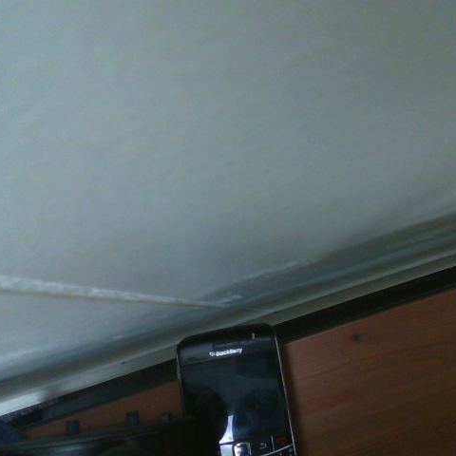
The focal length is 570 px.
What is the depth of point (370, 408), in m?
0.343
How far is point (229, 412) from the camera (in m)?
0.335
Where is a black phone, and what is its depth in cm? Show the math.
Pixel: (234, 400)
Opposite edges: (184, 403), (283, 386)
Apparent size = sqrt((283 - 184)^2 + (403 - 386)^2) = 100 px
Physical size ≈ 5.8 cm
Distance = focal length * physical size / apparent size = 570 * 5.8 / 100 = 33.1 cm
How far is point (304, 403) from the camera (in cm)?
34.5
